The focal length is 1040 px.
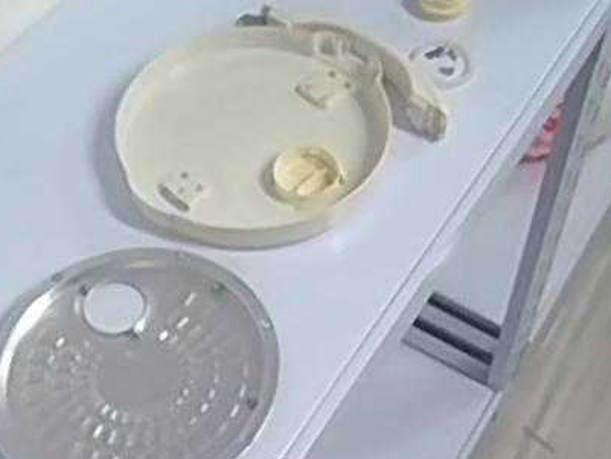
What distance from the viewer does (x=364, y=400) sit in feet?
5.079

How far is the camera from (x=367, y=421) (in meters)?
1.542

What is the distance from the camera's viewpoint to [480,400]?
5.197 ft

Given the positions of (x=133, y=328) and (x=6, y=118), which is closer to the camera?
(x=133, y=328)

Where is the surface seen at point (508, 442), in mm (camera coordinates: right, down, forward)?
(334, 352, 1692)

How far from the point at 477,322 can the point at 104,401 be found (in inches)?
40.55

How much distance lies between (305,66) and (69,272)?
0.260m

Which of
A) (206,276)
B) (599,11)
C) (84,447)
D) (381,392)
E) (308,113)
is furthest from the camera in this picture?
(381,392)

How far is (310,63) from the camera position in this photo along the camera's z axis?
0.857 metres

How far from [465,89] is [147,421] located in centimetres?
39.8

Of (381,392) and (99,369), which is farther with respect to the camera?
(381,392)

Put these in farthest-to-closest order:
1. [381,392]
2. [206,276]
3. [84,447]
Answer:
[381,392], [206,276], [84,447]

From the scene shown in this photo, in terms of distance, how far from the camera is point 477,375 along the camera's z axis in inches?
63.27

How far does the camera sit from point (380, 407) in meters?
1.550

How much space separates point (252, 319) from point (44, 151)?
22.6 cm

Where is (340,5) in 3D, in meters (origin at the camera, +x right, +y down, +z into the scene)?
(0.033, -0.206, 0.958)

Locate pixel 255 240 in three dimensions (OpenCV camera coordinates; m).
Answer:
(-0.036, 0.008, 0.760)

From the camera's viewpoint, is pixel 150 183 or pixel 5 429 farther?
pixel 150 183

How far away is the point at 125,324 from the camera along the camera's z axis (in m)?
0.724

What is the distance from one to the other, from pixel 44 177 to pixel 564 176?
67.3 centimetres

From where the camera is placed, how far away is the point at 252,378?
2.272 ft

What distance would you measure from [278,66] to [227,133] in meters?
0.079

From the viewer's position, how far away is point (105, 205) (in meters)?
0.785
